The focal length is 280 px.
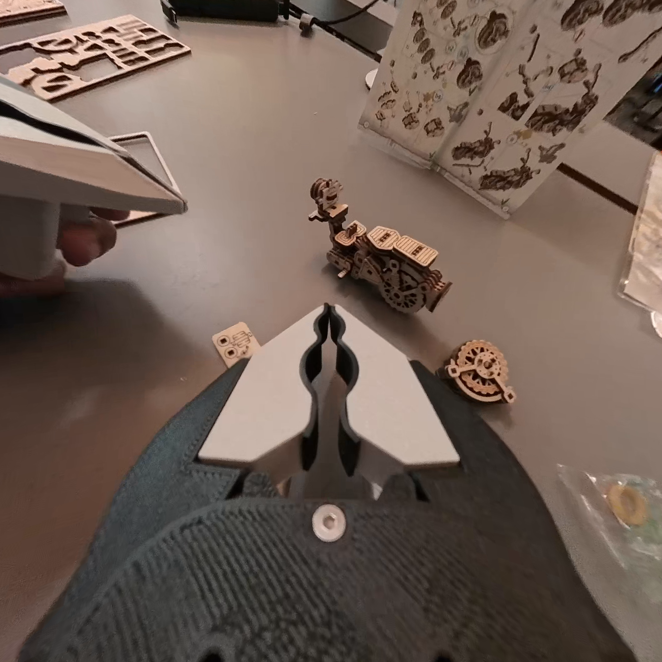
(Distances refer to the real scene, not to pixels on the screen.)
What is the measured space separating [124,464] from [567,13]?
0.382 meters

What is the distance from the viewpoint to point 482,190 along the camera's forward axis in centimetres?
26.1

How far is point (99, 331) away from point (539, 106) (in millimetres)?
346

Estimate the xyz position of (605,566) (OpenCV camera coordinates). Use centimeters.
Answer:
(14.5, 12.4, 14.7)

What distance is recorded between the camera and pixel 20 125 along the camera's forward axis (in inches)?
3.52

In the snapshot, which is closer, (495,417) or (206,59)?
(495,417)

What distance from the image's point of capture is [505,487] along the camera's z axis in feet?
0.194

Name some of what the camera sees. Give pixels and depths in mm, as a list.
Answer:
- partly built wooden motorcycle model [379, 258]: 174 mm
- instruction sheet [501, 89]: 221 mm

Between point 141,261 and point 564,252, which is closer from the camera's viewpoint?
point 141,261

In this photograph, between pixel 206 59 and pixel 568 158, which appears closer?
pixel 206 59

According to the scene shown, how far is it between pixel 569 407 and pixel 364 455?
189 millimetres

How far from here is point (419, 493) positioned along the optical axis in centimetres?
5.9

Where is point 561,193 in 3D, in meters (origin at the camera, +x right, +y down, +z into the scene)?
(0.242, -0.145, 0.292)

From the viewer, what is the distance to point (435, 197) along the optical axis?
259 millimetres

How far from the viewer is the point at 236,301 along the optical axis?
0.182 meters

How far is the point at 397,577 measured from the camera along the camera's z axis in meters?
0.044

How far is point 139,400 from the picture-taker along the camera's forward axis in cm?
14.8

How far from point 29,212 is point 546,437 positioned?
0.276 m
